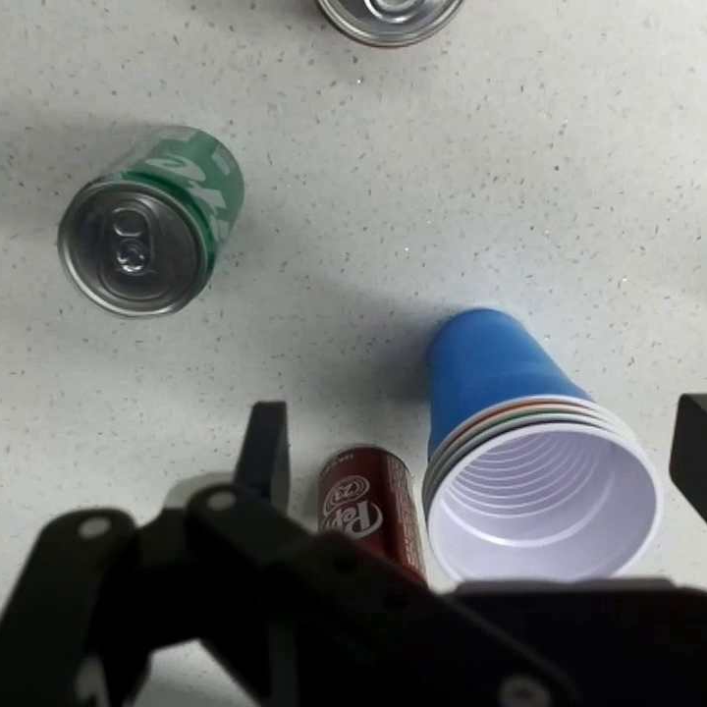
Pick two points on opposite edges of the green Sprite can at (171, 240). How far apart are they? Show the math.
Actual size ≈ 5.3 cm
Edge pixels: (110, 168), (207, 283)
Apparent size = √((207 - 110)² + (283 - 168)²) = 150 px
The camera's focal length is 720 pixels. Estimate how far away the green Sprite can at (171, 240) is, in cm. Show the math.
Distance = focal length × actual size / apparent size = 720 × 5.3 / 150 = 25.4 cm
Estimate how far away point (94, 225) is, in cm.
26.2
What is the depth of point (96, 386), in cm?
41.7
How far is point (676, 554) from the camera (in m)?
0.478
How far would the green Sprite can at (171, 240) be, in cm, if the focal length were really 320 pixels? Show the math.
Distance = focal length × actual size / apparent size = 320 × 5.3 / 150 = 11.3 cm
